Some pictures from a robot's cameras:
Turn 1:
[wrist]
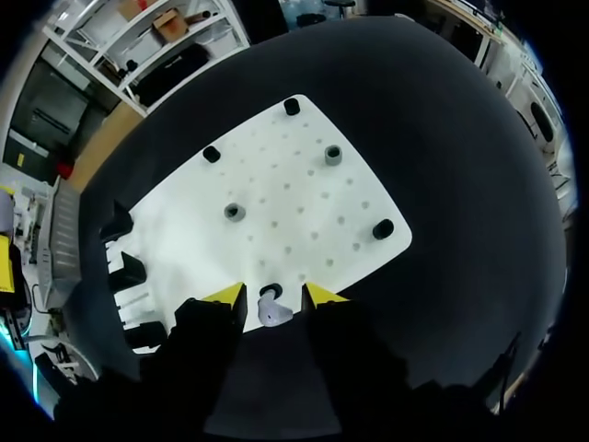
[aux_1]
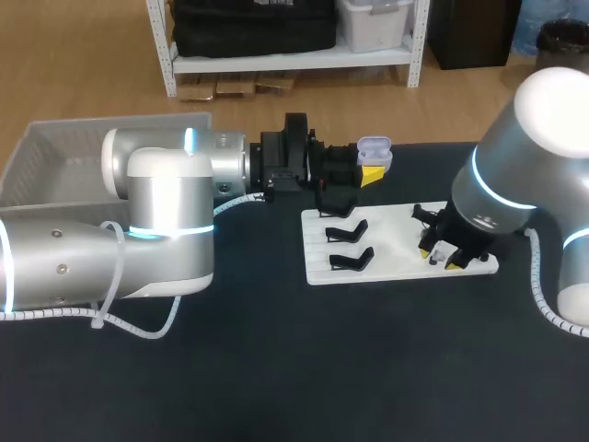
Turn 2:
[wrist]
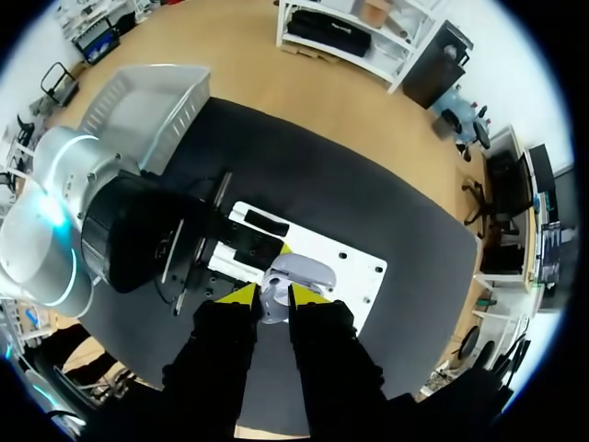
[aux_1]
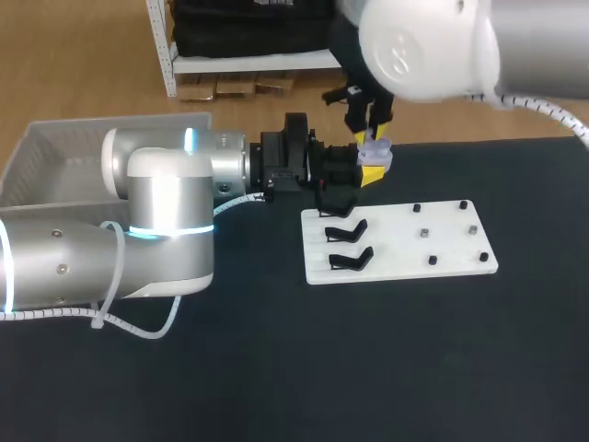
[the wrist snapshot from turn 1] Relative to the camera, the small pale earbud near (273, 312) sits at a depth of 88 mm.
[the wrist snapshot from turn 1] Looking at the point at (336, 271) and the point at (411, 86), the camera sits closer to the point at (336, 271).
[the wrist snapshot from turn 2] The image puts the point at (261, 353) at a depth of 284 mm.
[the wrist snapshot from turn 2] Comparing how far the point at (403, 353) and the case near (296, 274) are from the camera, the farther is the point at (403, 353).
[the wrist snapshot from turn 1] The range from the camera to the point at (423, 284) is 103 mm.
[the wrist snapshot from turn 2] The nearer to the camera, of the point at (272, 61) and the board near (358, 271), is the board near (358, 271).
